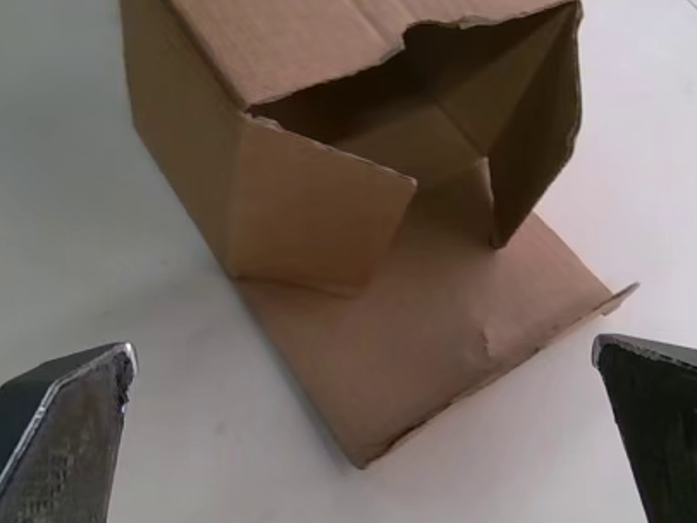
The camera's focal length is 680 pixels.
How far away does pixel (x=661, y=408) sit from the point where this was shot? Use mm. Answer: Roughly 86mm
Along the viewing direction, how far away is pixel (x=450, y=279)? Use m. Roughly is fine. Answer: Roughly 0.21m
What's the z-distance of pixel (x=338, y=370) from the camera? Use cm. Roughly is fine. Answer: Roughly 19cm
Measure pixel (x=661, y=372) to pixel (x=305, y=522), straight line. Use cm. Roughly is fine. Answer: Roughly 11cm
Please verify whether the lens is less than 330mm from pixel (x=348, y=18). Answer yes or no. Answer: Yes
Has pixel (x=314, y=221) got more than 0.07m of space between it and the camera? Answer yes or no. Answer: Yes
